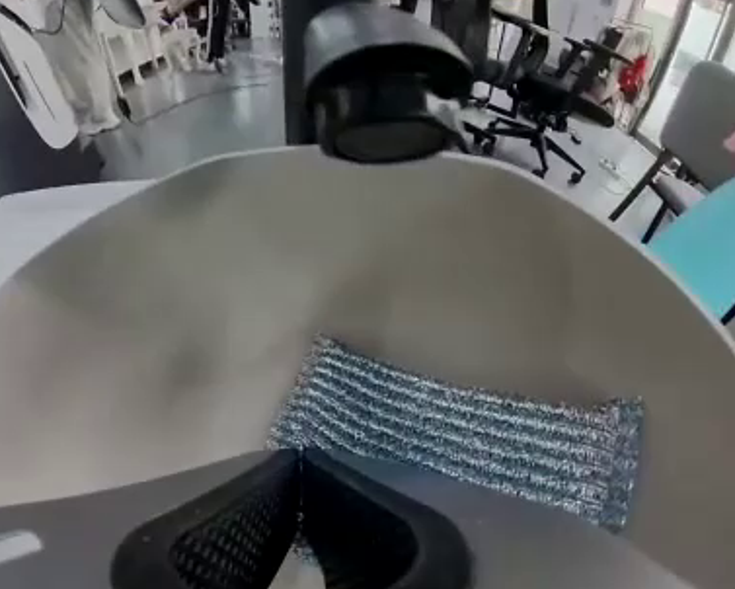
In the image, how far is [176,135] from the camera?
129.1cm

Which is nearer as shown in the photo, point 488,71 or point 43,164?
point 43,164

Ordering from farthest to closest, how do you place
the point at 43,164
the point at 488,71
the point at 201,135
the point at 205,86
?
the point at 205,86
the point at 201,135
the point at 488,71
the point at 43,164

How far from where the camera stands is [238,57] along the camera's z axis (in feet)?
8.859

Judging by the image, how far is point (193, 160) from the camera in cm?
113.1

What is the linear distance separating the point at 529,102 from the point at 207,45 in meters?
2.855

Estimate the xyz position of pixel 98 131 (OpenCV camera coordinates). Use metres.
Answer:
(-1.673, -1.104, 1.266)

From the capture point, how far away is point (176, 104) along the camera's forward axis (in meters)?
1.610

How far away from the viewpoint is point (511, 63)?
3.481 feet

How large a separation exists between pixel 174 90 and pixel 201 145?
1336 mm

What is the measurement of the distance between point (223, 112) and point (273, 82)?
74.8 centimetres

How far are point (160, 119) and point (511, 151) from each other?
7.139 feet

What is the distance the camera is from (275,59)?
262.0 centimetres

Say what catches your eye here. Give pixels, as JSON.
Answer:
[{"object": "scrubber", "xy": [459, 430]}]

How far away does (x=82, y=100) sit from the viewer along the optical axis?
1.078 m

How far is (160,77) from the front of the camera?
7.030 ft

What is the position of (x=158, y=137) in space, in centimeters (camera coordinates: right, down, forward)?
(-111.7, -90.5, 126.5)
